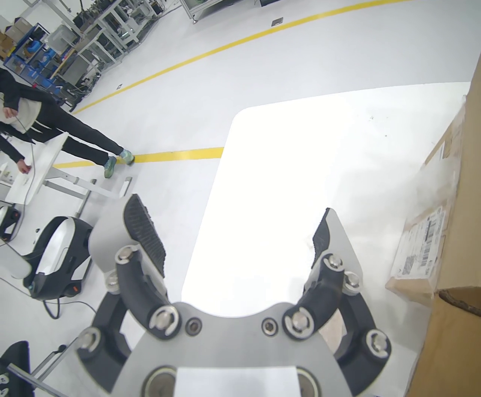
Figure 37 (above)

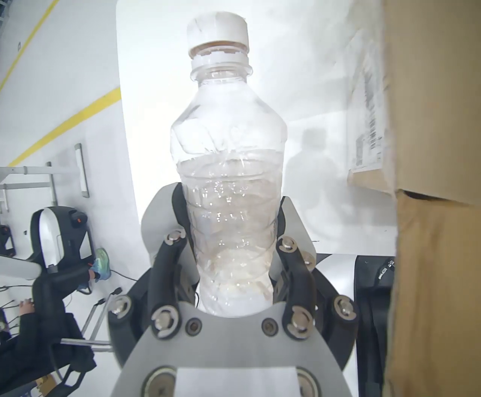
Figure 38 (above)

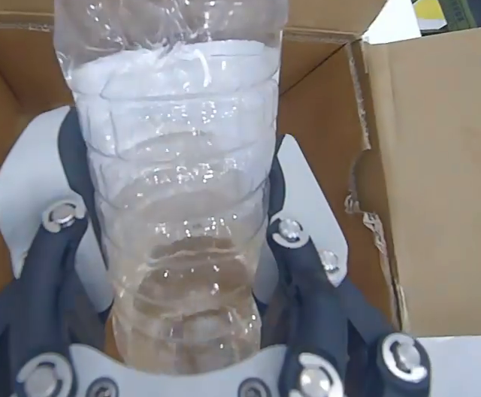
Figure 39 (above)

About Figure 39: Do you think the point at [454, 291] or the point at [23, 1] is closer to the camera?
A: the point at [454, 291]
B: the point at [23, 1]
B

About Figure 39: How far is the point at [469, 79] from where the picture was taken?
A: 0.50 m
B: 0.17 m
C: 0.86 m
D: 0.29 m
D

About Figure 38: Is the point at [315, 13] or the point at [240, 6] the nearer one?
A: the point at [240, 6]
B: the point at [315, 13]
B

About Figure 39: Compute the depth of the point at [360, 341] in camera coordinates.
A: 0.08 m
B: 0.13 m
A

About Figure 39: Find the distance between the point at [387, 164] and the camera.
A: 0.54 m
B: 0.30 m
B

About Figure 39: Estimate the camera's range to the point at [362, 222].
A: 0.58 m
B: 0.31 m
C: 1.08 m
B

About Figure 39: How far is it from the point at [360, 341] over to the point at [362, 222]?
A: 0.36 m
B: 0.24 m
B

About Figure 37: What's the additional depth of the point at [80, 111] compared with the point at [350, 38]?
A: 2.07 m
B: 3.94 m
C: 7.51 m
A

